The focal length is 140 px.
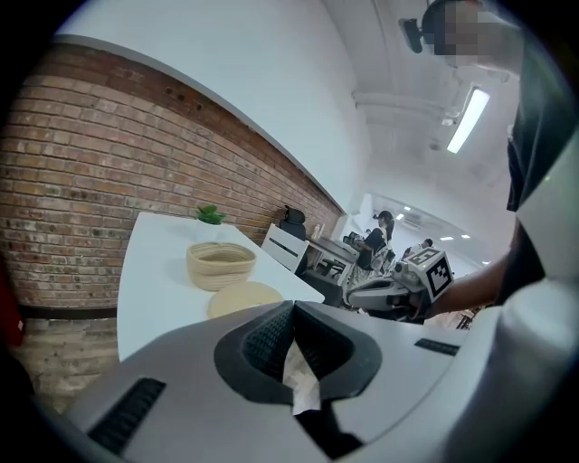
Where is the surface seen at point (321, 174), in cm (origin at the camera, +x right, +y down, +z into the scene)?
(33.6, -65.2, 145.2)

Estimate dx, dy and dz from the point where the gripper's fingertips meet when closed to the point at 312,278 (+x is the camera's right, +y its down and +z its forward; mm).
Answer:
(171, 338, 1024)

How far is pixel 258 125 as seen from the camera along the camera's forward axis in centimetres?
69.6

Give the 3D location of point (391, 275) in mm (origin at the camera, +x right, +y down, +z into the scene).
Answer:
(222, 95, 258)

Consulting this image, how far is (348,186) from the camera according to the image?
2.257 metres

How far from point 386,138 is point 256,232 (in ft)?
9.789

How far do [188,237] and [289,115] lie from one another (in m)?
1.023

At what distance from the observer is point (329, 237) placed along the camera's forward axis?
9.674 feet

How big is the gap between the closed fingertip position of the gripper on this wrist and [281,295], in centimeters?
36.8

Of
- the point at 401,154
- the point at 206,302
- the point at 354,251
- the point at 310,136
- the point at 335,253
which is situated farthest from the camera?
the point at 401,154

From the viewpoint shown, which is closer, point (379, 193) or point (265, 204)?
point (265, 204)

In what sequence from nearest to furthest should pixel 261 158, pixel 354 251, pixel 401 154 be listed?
1. pixel 261 158
2. pixel 354 251
3. pixel 401 154

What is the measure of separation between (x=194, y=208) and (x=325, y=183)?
4.589 ft

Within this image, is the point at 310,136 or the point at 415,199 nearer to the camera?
the point at 310,136

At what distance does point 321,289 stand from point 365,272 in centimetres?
93.9

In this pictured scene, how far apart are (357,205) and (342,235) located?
750 mm

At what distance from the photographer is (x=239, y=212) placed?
1.008 metres

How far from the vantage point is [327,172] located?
1.514 metres

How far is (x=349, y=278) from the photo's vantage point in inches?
80.38

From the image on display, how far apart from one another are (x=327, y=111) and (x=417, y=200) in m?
2.510

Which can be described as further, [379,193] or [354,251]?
[379,193]

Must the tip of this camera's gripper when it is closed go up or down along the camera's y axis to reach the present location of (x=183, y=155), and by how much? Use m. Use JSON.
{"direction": "up", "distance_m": 0.474}

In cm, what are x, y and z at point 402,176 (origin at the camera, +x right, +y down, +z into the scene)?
(234.1, -119.1, 231.8)

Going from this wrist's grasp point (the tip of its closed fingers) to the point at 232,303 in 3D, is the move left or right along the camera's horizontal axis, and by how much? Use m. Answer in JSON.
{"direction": "left", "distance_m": 0.153}

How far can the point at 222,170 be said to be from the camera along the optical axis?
2.548 ft

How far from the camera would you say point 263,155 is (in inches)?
37.82

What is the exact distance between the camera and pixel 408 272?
8.42 inches
